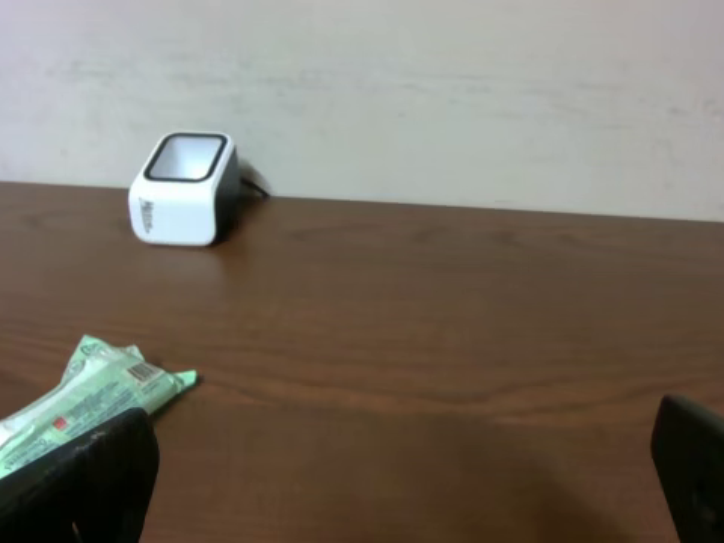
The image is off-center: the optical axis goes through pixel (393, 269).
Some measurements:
> With x right, y up, z backward as the camera axes, give the position of the scanner relative to the gripper's fingertips in cm.
[-20.4, 11.3, -37.9]
> How far and in which direction is the packet from the gripper's fingertips? Give it as x, y, z in cm using camera axes x right, y up, z backward.
[-18.6, -4.7, -17.5]
